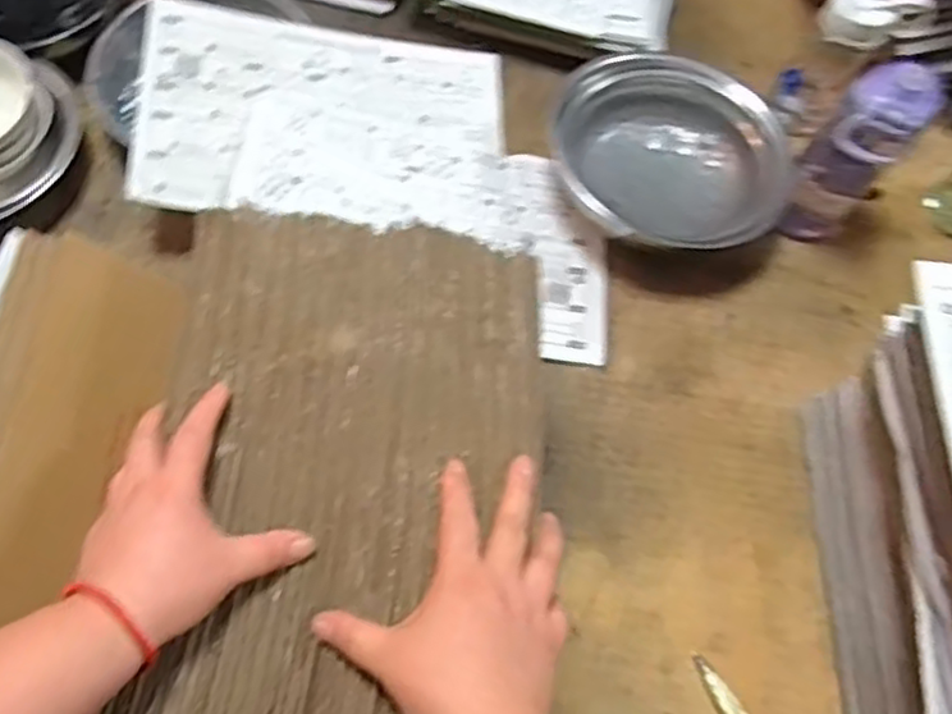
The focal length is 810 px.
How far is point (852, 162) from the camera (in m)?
0.765
